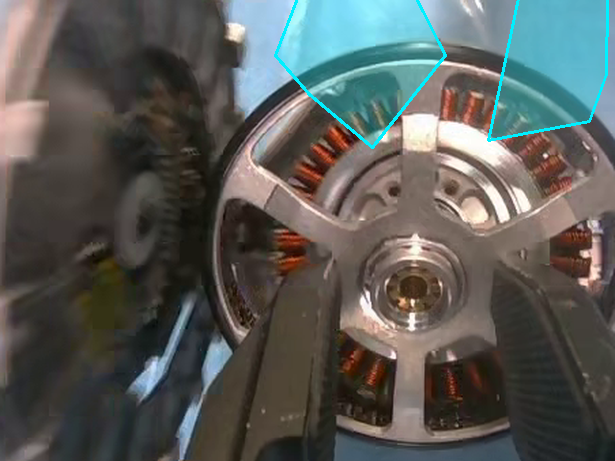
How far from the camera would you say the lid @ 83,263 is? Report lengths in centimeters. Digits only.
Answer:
7.6
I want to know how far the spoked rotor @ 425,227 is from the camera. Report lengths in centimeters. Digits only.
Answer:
9.5
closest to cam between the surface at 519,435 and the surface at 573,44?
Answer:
surface at 519,435
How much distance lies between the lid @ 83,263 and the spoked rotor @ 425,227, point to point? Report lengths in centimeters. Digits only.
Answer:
5.5
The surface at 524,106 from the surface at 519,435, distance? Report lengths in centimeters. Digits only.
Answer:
5.9
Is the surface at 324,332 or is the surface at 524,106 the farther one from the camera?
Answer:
surface at 524,106
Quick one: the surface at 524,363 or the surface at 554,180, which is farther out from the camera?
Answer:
surface at 554,180
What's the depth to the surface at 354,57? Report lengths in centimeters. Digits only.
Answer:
9.8
